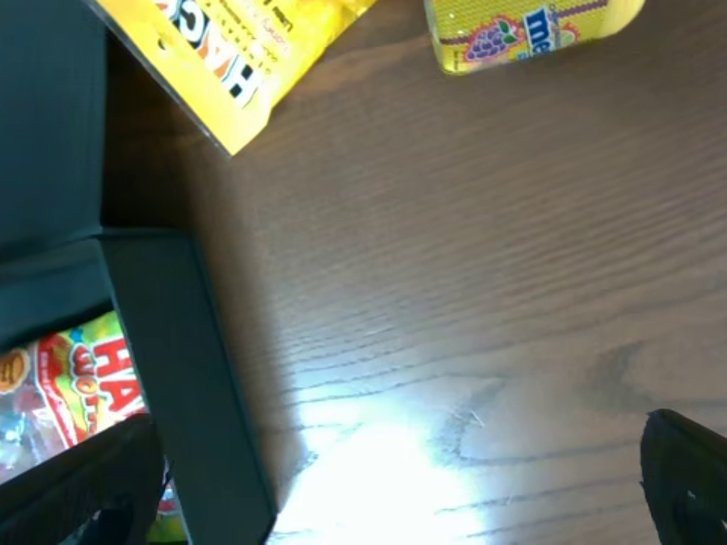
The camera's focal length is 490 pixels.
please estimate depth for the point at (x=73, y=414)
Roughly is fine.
283 mm
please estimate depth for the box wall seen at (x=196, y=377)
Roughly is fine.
253 mm
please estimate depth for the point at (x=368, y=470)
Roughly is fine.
288 mm
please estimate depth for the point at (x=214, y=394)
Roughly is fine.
265 mm
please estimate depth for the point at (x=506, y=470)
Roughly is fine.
277 mm
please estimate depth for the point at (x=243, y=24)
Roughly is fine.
236 mm
